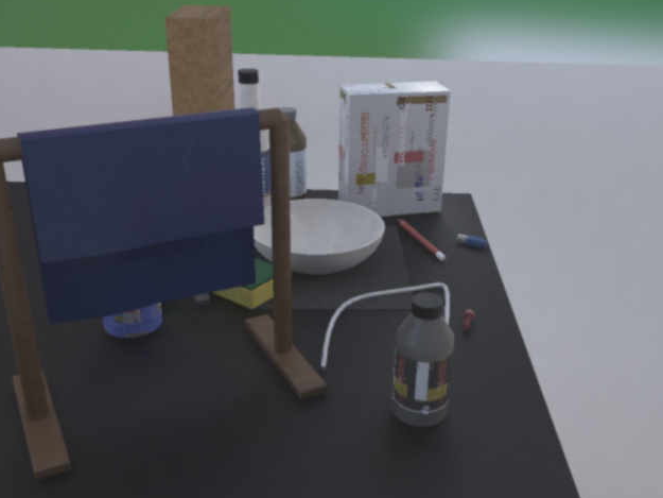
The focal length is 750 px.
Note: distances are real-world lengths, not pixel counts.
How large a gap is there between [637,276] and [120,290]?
1.995m

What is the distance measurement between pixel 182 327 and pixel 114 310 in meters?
0.167

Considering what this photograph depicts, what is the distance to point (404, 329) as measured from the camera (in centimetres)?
71.8

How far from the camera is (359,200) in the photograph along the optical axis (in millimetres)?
1191

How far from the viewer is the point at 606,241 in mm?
2588

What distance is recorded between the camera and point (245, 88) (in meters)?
1.107

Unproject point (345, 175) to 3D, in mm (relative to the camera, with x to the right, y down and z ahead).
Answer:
(22, -115, 1188)

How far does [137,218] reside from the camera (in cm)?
68.7

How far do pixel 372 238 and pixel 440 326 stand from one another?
1.216 feet

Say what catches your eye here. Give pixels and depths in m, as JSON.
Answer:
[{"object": "pen", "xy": [422, 240], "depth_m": 1.116}, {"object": "bowl", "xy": [325, 235], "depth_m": 1.117}, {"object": "box", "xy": [393, 147], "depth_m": 1.166}, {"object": "bottle", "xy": [422, 363], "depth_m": 0.710}]

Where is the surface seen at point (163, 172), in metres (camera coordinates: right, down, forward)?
(-0.150, -0.068, 0.683)

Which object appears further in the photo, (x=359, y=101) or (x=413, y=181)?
(x=413, y=181)

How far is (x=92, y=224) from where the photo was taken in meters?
0.670

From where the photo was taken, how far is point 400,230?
1.164 m

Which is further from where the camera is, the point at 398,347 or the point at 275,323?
the point at 275,323

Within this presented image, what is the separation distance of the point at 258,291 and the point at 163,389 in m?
0.191

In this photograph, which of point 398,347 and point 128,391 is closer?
point 398,347

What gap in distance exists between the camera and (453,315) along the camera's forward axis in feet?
3.064
